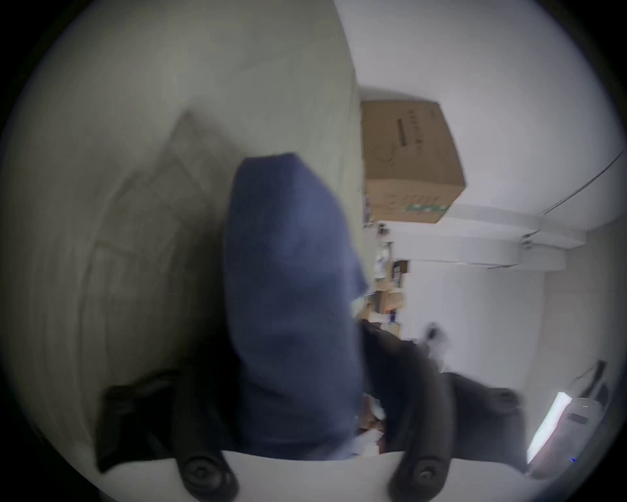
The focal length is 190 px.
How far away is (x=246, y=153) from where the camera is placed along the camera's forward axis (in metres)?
0.075

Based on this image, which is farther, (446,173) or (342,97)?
(446,173)

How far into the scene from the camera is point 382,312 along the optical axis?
87.71 inches

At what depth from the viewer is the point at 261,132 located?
0.268ft

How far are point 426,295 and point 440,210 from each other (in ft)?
7.283

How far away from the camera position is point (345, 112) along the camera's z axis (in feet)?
0.981

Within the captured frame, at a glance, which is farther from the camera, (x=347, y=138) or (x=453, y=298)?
(x=453, y=298)

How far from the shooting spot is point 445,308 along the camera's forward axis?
7.982 ft

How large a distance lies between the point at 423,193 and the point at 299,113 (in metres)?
0.848

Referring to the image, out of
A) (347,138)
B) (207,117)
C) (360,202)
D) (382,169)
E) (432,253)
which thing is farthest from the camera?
(432,253)

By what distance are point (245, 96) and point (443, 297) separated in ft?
10.892

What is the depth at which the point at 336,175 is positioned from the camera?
246 mm

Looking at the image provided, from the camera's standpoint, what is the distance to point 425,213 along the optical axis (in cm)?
95.6

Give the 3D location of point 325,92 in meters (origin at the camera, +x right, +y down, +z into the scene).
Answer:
(0.015, -0.202, 0.177)

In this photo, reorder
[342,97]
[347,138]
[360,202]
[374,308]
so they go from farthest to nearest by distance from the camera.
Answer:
[374,308] > [360,202] > [347,138] > [342,97]

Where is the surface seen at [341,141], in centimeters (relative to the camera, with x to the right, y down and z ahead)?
(4.5, -18.3, 26.9)

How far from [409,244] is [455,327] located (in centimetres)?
163.2

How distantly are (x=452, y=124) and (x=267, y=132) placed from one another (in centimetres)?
141.7

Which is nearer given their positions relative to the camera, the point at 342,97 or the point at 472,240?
the point at 342,97

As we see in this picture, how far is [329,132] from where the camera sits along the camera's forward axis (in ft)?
0.659

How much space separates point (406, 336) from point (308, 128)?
10.428ft

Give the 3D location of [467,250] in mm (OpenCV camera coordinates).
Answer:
(2586, -23, 2441)

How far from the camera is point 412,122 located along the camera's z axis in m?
0.727
